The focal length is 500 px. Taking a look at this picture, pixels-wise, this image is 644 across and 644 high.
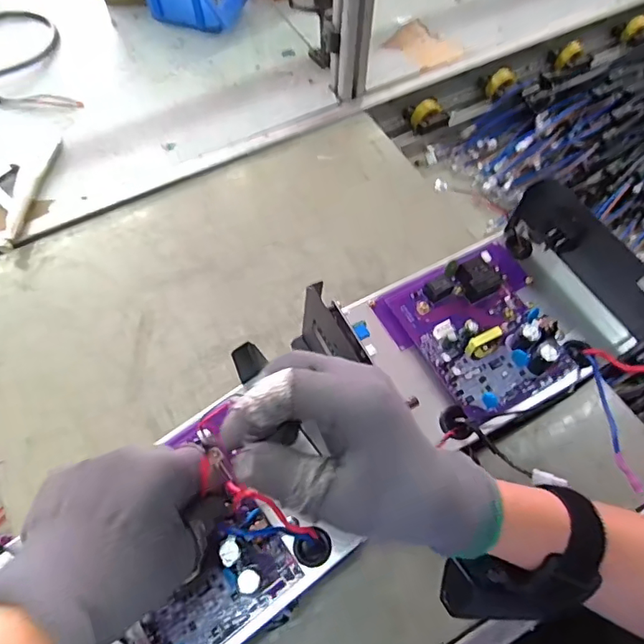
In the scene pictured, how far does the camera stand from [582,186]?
0.756 m

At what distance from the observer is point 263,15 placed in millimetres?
835

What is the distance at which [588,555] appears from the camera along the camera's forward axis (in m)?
0.271

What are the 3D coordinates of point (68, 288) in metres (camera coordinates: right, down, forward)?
(-0.299, -0.039, 0.580)

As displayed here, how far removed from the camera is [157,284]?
1.927 ft

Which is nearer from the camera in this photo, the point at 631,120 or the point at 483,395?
the point at 483,395

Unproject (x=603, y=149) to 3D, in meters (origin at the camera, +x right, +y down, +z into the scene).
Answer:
(0.420, -0.258, 0.755)

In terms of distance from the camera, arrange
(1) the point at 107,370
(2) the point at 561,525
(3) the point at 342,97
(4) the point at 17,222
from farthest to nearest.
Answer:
(3) the point at 342,97, (4) the point at 17,222, (1) the point at 107,370, (2) the point at 561,525

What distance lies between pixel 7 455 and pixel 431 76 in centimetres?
76.3

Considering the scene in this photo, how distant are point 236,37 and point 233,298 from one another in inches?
18.72

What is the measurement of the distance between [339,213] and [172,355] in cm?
27.6

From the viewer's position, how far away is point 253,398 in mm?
236

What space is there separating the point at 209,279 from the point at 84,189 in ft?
0.727

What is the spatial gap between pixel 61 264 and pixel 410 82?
0.565m

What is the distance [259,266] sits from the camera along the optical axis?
60.7 cm

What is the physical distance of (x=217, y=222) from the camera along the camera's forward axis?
63.0cm

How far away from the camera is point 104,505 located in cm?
23.8

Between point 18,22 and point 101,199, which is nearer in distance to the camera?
point 101,199

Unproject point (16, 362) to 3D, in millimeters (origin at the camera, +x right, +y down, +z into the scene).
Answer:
(-336, 45, 538)

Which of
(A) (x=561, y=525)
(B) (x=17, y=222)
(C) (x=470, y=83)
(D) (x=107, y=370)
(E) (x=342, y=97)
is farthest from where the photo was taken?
(C) (x=470, y=83)

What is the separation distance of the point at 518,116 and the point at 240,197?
1.539 feet

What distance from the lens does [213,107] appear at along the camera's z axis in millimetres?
724

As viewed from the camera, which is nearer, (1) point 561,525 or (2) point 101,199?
(1) point 561,525
